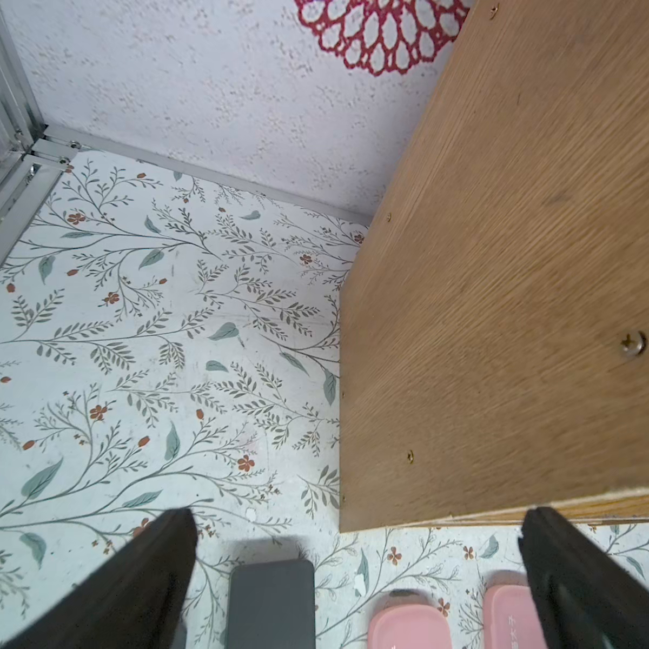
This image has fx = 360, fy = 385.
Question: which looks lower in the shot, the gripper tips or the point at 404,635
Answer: the point at 404,635

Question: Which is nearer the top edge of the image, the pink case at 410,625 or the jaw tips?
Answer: the jaw tips

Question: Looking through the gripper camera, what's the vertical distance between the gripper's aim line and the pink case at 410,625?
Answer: 28.2 centimetres down

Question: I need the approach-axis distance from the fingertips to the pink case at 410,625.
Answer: about 11.1 centimetres

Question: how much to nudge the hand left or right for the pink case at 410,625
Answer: 3.7 centimetres to the right

